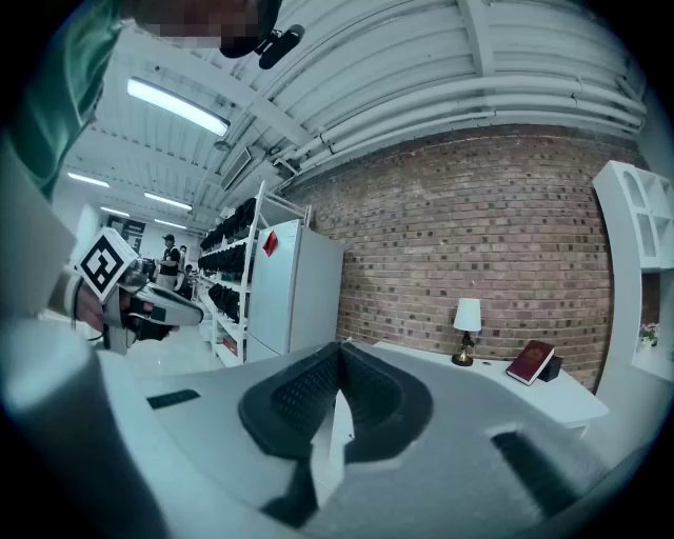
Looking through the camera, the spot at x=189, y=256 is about 4.35 m away.
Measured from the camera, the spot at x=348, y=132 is 1.30 m away.
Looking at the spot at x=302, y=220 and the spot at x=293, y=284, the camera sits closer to the spot at x=293, y=284.
